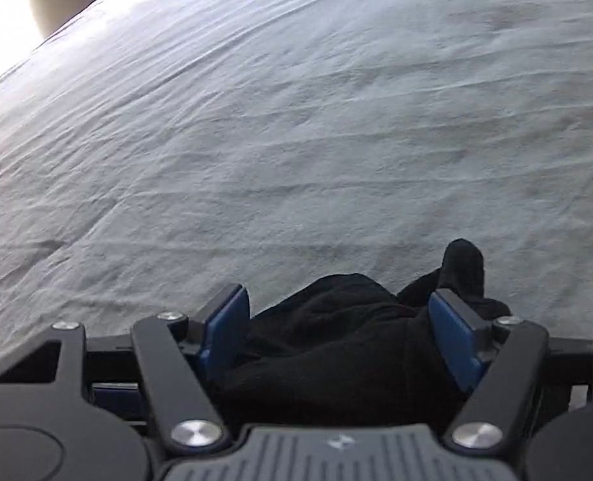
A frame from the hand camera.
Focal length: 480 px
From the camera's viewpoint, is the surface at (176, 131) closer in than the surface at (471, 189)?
no

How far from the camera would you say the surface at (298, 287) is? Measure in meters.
0.269 m

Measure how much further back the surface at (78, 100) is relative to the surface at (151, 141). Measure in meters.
0.221 m

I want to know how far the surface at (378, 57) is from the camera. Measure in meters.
0.461 m

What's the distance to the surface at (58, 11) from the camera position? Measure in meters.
2.047 m

